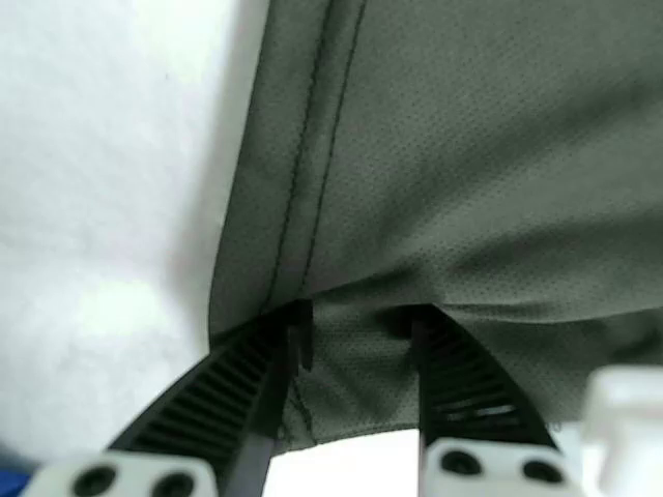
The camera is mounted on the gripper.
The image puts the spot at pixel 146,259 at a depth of 14.4 centimeters.
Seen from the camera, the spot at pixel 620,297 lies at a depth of 12.5 centimeters.
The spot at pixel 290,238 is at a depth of 12.6 centimeters.
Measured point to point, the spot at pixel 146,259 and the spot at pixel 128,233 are 0.9 centimeters apart.
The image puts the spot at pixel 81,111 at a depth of 12.7 centimeters.
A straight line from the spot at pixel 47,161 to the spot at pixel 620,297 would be 16.0 centimeters long.
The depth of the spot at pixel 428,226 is 11.8 centimeters.
